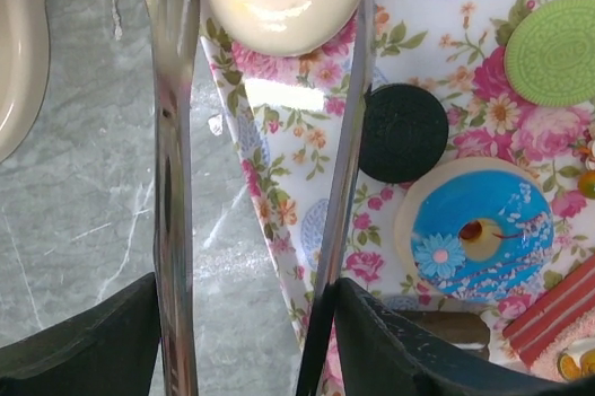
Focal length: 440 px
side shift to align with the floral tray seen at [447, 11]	8.6 cm to the right
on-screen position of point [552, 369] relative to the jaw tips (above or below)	below
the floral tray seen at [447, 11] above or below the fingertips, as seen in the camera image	above
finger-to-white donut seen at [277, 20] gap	11.2 cm
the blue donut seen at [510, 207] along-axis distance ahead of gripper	4.8 cm
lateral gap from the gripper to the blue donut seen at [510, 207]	11.0 cm to the right
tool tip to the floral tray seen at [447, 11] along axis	12.4 cm
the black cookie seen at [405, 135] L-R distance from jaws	6.9 cm to the right
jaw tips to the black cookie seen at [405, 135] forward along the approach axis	8.4 cm
